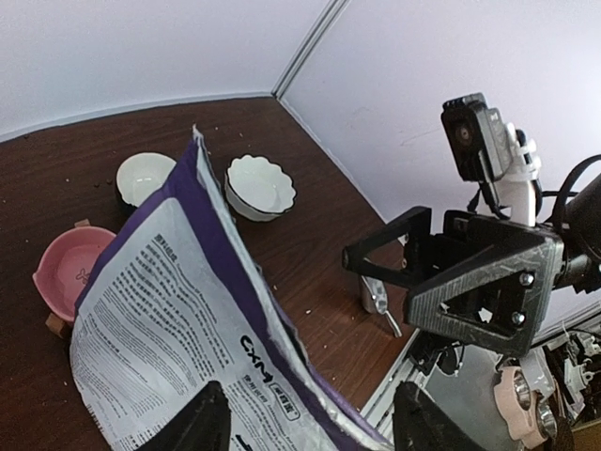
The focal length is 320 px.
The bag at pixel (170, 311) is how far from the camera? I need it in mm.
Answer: about 185 mm
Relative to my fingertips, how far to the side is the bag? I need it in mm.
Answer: left: 90 mm
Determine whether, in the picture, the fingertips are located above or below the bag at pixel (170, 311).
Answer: below
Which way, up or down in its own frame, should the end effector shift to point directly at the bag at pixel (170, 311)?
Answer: down
